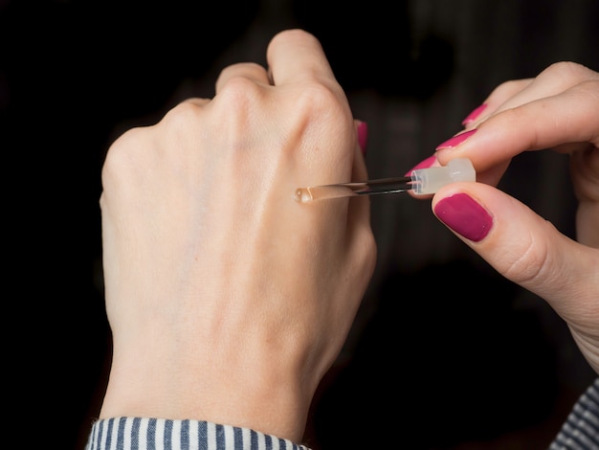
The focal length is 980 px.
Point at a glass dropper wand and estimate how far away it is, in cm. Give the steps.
Location: (393, 185)
Edge pixels: (294, 198), (474, 171)
Size in the image = √((474 − 294)² + (198 − 171)²) = 182 px
Physical size ≈ 5.2 cm
Depth = focal length × physical size / size in the image = 980 × 5.2 / 182 = 28.0 cm
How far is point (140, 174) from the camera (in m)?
0.299
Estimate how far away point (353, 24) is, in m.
0.380
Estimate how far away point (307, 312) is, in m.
0.285
